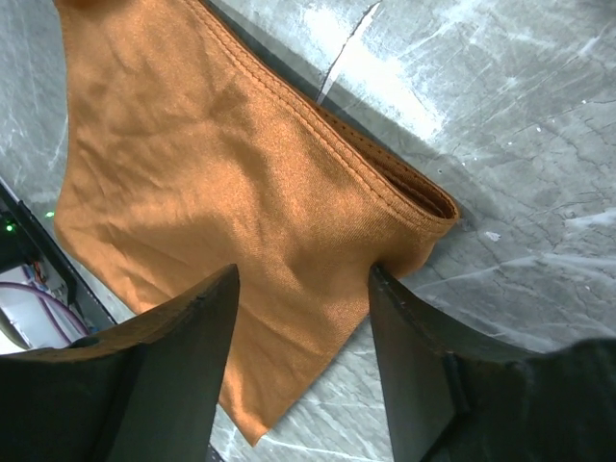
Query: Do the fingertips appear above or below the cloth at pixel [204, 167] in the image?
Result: below
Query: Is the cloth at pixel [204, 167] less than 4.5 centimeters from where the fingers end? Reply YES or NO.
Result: NO
